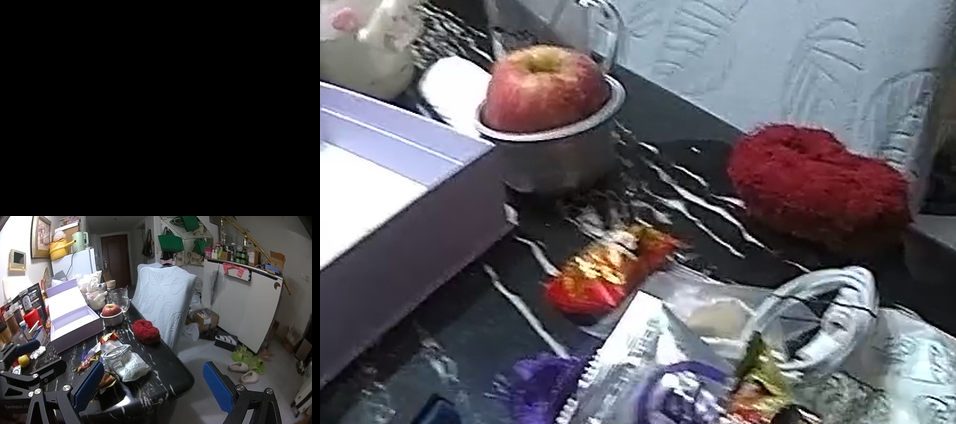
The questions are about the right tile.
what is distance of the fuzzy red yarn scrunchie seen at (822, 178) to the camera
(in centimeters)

approximately 37.0 centimeters

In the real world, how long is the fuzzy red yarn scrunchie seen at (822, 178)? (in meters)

approximately 0.108 meters

